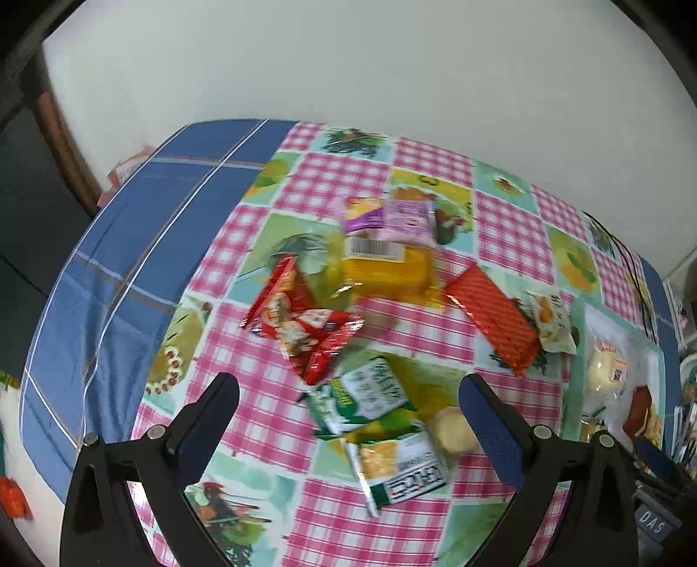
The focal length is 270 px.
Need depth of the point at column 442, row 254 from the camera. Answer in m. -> 0.274
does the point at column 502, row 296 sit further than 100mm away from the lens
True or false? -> true
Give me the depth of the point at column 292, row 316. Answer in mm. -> 191
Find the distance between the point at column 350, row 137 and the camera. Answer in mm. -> 356
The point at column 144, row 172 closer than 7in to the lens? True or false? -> false
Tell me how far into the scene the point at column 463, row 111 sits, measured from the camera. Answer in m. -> 0.304
